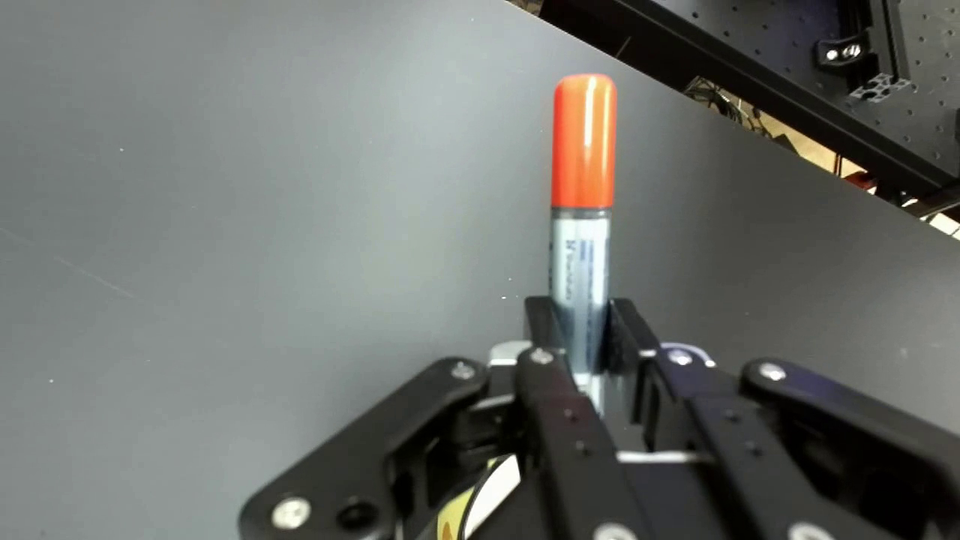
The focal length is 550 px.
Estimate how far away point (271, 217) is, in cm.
32.2
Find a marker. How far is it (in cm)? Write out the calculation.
Position in the image: (585, 96)
Opposite edges: (551, 240), (608, 242)
Apparent size = √((608 − 551)² + (242 − 240)²) = 57 px
True size ≈ 1.6 cm
Distance from the camera = focal length × true size ÷ apparent size = 550 × 1.6 ÷ 57 = 15.4 cm
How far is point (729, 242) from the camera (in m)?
0.40
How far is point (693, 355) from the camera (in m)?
0.13
